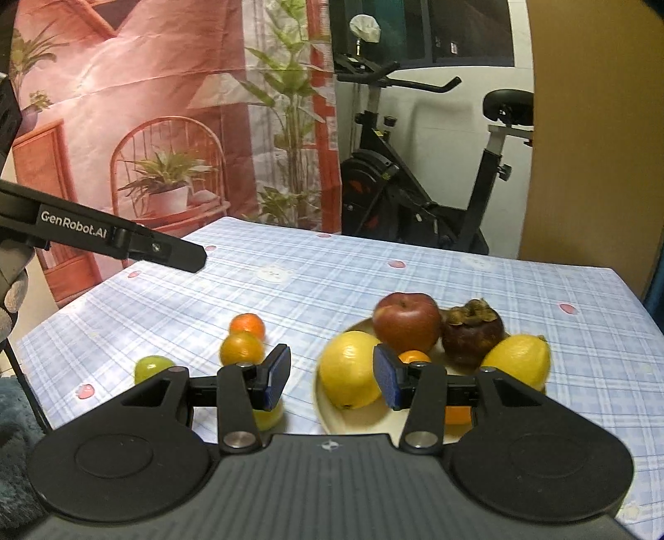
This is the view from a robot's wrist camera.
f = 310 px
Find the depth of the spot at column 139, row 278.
Roughly 46.5 centimetres.
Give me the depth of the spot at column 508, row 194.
Roughly 106.3 centimetres.
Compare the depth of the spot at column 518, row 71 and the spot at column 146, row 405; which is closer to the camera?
The spot at column 146, row 405 sits closer.
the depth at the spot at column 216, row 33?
About 75.1 centimetres from the camera.
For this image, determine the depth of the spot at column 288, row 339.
Approximately 31.6 centimetres.
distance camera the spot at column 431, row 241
The spot at column 431, row 241 sits about 113.3 centimetres away.
